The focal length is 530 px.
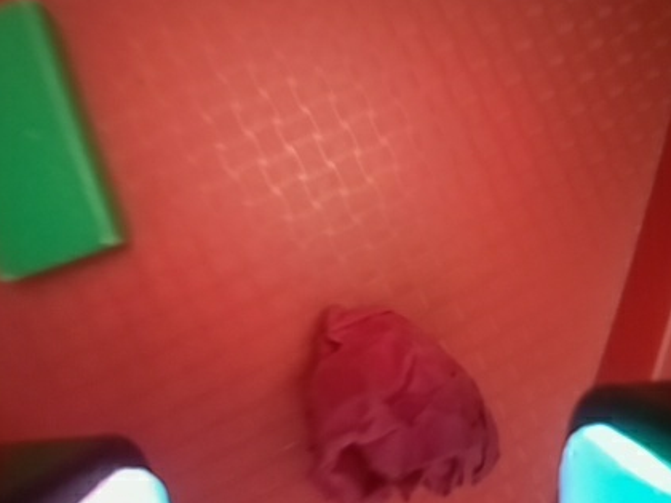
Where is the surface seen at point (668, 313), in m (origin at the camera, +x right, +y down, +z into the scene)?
(0.097, 0.018, 0.145)

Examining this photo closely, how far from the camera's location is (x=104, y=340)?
5.20 inches

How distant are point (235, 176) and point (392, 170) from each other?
43 millimetres

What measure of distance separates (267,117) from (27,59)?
0.057 meters

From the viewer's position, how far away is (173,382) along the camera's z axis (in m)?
0.136

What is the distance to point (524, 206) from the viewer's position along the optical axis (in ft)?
0.513

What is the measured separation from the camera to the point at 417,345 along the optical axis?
122 millimetres

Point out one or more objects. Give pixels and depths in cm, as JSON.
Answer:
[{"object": "red paper", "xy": [395, 419], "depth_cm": 10.5}]

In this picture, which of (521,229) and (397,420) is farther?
(521,229)

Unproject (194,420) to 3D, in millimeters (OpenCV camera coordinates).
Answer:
(-37, 44, 137)

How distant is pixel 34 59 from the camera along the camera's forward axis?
11.8 cm

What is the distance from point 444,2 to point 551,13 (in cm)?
3.6

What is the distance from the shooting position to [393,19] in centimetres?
14.9

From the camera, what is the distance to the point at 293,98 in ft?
0.468

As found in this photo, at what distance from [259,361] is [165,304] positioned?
0.093 ft

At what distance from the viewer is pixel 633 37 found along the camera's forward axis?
0.535 ft

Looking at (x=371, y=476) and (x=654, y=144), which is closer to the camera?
(x=371, y=476)

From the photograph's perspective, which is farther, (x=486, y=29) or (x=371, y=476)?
(x=486, y=29)
